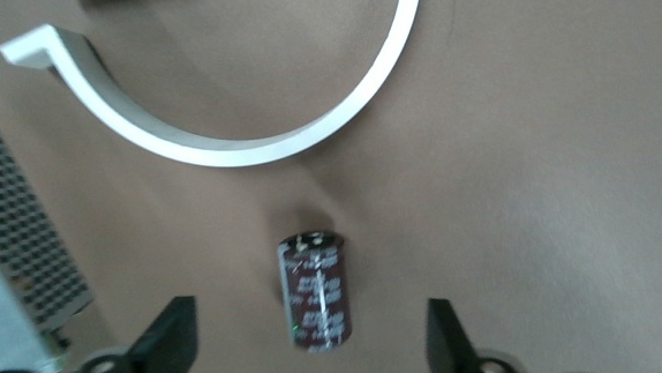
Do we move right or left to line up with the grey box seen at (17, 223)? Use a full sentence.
The grey box seen at (17, 223) lies to the gripper's left.
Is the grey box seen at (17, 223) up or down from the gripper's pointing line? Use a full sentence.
For pointing at the grey box seen at (17, 223), the required vertical shift in the end effector's frame is up.
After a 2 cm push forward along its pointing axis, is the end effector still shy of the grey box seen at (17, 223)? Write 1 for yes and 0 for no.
1
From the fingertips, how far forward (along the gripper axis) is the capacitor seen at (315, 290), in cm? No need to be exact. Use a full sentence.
Depth-wise, along the approach, the capacitor seen at (315, 290) lies in front of the fingers by 3 cm.
